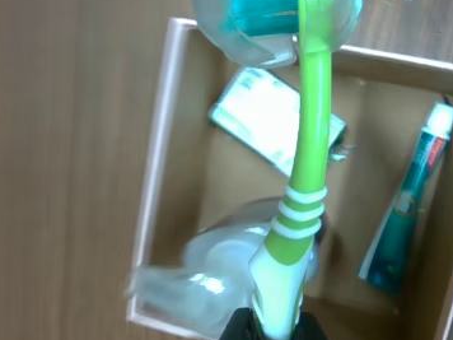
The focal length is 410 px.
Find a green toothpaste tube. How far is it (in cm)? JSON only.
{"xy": [382, 273], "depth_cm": 32.1}
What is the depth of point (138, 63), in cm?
35.0
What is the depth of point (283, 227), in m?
0.087
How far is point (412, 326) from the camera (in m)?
0.294
